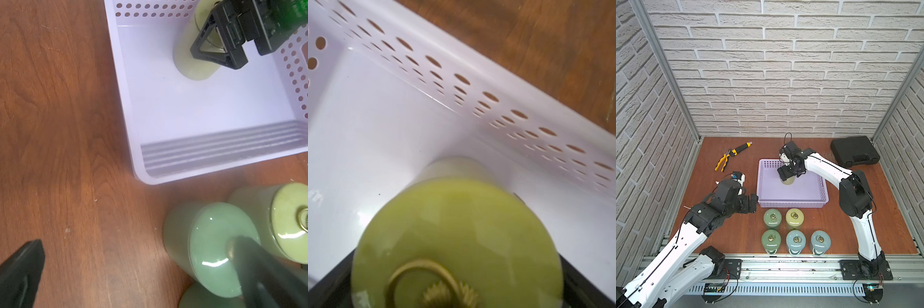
Input: Can you confirm the canister at (184, 49) lies to the right of the end effector? Return a boolean.
Output: True
Input: quick check: the basket at (223, 144) left or right of the tool tip
Output: Right
Input: How far ahead, along the approach direction, is the basket at (223, 144) from the gripper fingers?
Output: 21.8 cm
